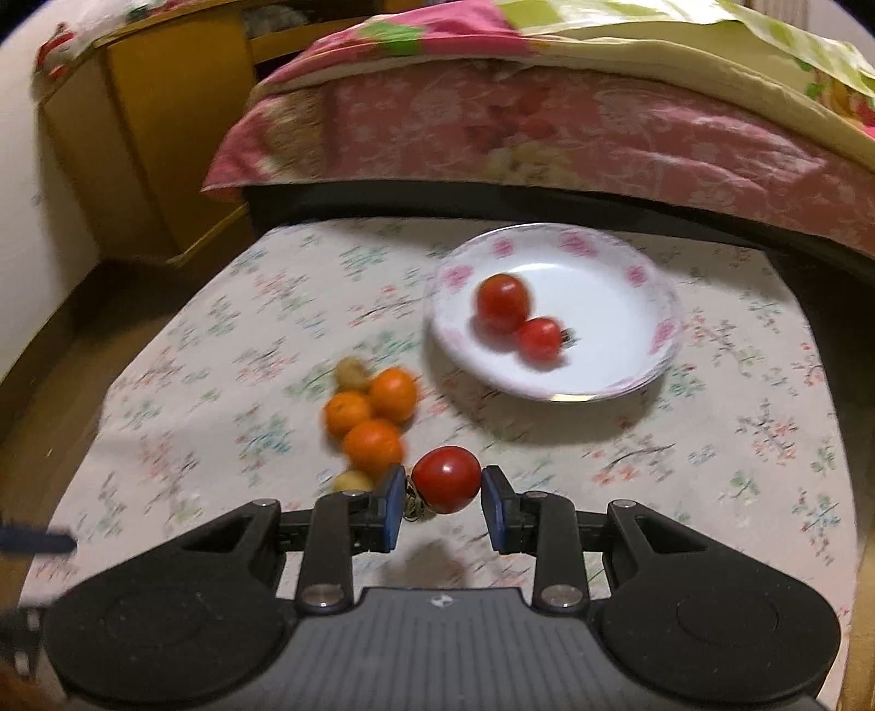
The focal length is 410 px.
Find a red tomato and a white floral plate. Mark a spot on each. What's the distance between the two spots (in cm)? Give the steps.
Red tomato: at (446, 479), depth ≈ 14.0 cm
White floral plate: at (646, 350), depth ≈ 25.6 cm
Difference across the image ≈ 15.0 cm
Depth difference = 25.6 - 14.0 = 11.6 cm
Total distance = √(difference across the image² + depth difference²) = √(15.0² + 11.6²) = 19.0 cm
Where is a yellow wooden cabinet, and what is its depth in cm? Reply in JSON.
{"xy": [143, 132], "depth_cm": 49.3}
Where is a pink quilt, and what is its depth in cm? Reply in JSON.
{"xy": [547, 126], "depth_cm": 29.6}
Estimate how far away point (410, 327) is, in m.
0.310
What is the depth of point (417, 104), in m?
0.321
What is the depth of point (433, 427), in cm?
25.7
